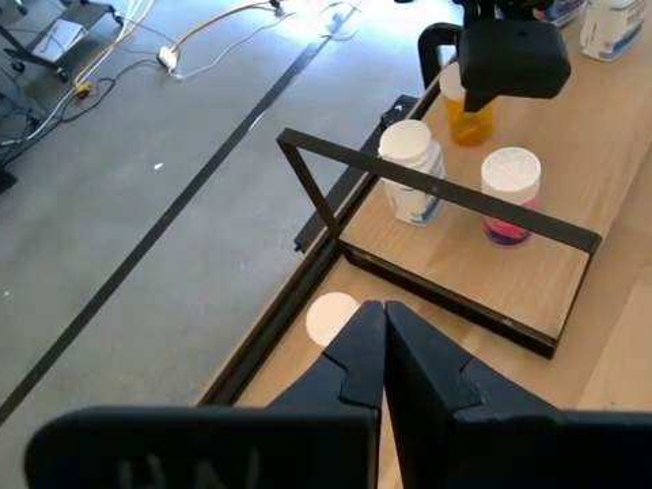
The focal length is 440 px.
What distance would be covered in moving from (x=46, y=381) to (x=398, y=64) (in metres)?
1.747

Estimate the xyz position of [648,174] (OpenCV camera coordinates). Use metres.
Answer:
(0.292, -0.063, 0.383)

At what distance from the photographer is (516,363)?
1.119 ft

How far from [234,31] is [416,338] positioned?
2.541m

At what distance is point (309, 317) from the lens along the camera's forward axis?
1.149 ft

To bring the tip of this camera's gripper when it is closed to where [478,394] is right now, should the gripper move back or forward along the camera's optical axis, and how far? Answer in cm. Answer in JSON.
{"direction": "back", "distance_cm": 4.8}

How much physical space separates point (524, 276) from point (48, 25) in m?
3.142

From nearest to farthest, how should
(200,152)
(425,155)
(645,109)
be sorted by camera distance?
1. (425,155)
2. (645,109)
3. (200,152)

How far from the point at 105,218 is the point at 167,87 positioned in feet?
2.539

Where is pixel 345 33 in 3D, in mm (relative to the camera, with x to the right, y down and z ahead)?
(92, -957, 1990)

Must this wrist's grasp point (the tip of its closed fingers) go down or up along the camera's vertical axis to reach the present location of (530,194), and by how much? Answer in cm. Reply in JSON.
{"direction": "up", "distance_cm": 5.3}

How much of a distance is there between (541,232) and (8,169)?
9.061 feet

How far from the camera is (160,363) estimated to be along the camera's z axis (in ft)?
4.571

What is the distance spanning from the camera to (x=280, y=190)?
162.0cm

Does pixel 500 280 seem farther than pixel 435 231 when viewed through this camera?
No

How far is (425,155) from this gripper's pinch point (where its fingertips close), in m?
0.235

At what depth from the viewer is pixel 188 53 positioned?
7.658 ft

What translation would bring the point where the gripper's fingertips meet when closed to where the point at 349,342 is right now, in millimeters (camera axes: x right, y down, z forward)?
(-10, -2, -29)

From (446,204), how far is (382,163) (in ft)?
0.545

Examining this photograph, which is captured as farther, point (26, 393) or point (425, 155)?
point (26, 393)

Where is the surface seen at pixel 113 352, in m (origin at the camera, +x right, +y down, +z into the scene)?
(-0.707, 0.360, 1.482)

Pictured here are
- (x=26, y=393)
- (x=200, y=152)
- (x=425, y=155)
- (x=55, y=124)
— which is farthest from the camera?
(x=55, y=124)

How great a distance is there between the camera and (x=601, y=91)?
0.388m

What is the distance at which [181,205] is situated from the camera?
1.753 meters

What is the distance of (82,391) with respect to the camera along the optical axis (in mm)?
1440

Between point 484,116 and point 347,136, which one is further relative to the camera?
point 347,136

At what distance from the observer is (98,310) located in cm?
160.7
